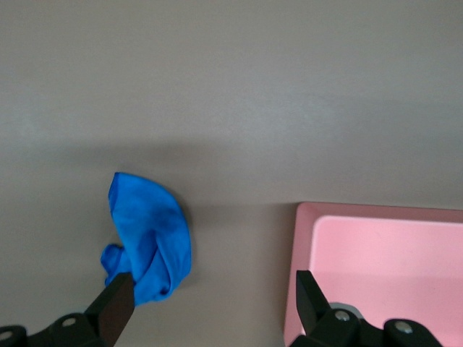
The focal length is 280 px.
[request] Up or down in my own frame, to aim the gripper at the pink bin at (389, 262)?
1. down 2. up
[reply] 1.
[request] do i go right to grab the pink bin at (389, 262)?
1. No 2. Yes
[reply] 2.
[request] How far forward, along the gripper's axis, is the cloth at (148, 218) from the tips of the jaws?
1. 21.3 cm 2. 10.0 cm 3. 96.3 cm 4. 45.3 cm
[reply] 1.
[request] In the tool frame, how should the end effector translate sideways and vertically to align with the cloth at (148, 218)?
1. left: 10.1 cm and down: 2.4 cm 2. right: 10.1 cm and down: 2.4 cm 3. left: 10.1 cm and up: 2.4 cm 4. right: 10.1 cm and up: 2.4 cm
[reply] 1.
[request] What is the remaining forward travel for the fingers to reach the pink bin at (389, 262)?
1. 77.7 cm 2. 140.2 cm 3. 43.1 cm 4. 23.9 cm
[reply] 4.
